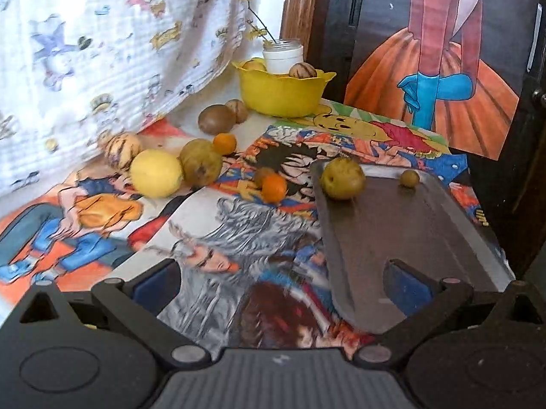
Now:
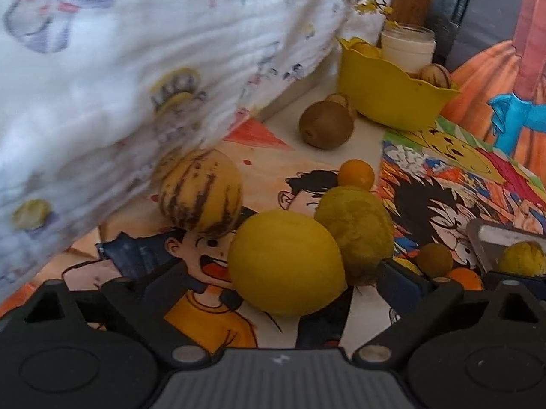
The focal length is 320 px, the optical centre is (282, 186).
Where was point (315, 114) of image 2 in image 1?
[205, 114]
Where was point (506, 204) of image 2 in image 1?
[371, 151]
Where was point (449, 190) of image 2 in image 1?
[315, 148]
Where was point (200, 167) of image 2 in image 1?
[119, 137]
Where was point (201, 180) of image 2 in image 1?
[120, 142]
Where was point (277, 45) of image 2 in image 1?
[159, 76]
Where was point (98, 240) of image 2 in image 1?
[76, 179]
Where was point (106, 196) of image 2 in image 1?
[77, 145]
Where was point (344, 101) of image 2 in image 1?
[234, 104]
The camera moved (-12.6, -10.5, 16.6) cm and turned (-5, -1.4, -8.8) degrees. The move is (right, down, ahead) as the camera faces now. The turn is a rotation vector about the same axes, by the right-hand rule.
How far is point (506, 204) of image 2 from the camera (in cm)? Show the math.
Match in image 1: (371, 151)
Lens distortion: too large to triangulate
Depth ≈ 35.1 cm
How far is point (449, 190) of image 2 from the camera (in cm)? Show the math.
Match in image 1: (315, 148)
Lens distortion: too large to triangulate
Depth ≈ 35.4 cm
